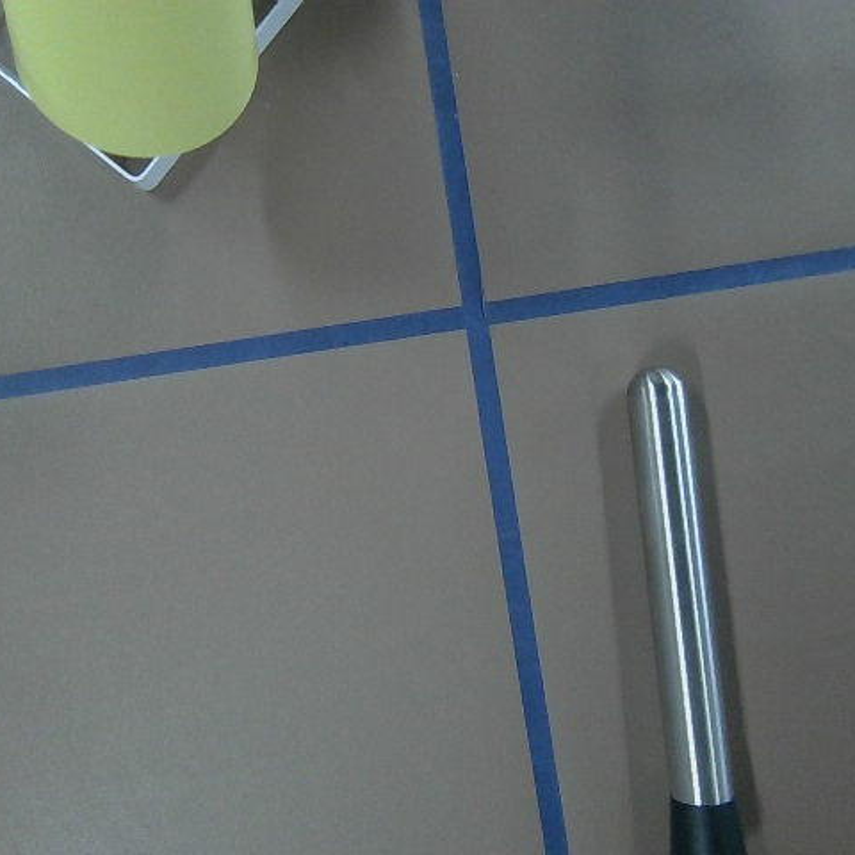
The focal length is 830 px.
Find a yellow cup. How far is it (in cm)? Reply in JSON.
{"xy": [143, 79], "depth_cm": 23.6}
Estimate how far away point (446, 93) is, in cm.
34.9
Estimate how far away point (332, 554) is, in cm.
35.0
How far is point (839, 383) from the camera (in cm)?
35.0
